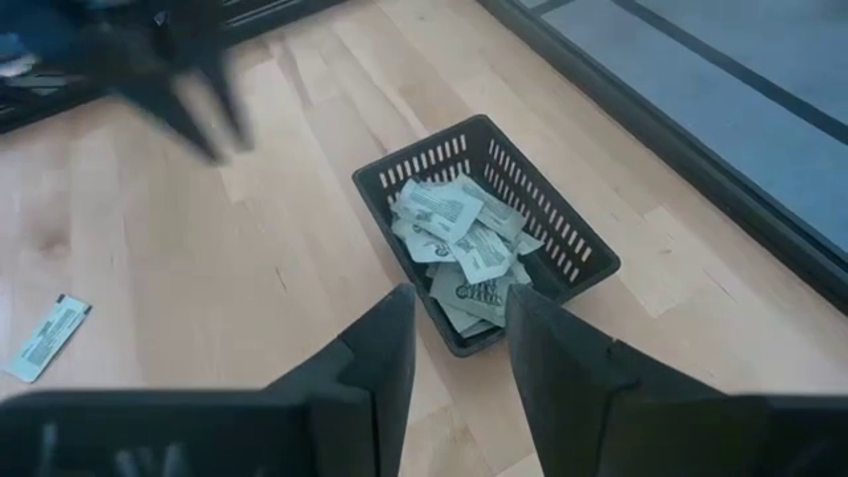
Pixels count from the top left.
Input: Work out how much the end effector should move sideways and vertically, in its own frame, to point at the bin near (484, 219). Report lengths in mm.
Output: Right by 32 mm, then down by 38 mm
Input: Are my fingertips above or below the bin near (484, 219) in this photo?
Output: Below
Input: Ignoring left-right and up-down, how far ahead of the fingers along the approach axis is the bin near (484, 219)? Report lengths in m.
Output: 0.192 m
